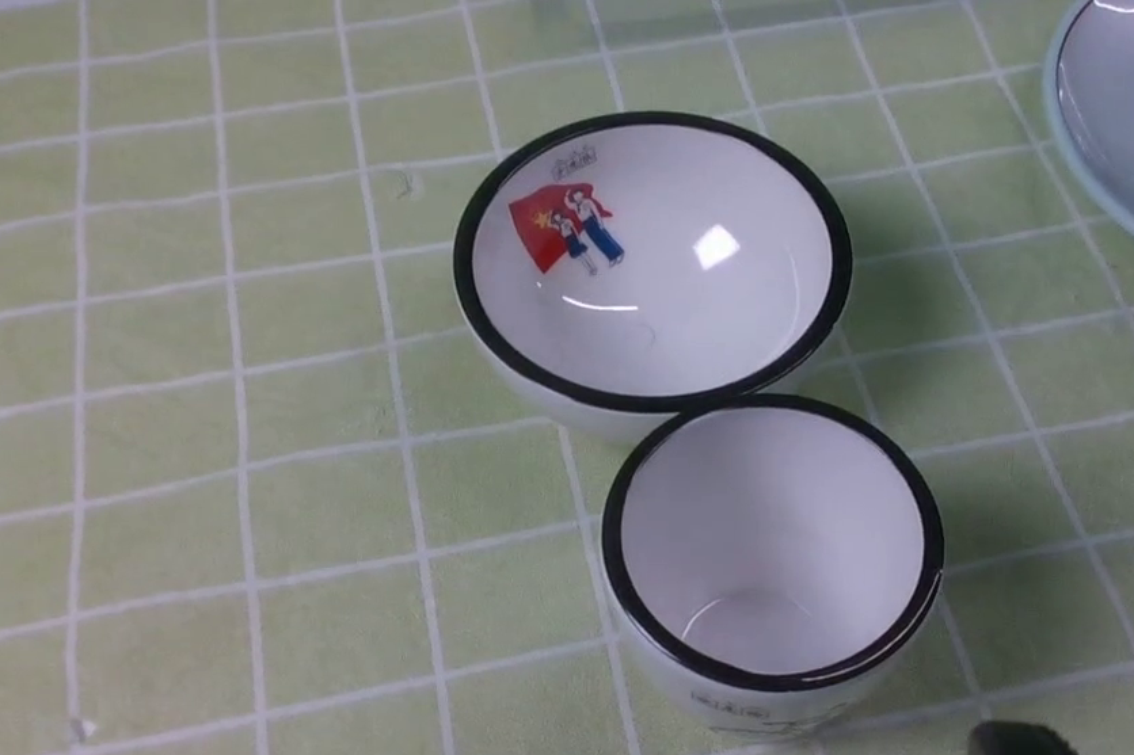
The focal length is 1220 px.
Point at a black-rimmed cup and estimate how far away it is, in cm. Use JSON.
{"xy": [772, 526], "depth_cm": 32.6}
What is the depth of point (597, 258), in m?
0.395
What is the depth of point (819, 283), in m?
0.350
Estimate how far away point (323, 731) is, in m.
0.329
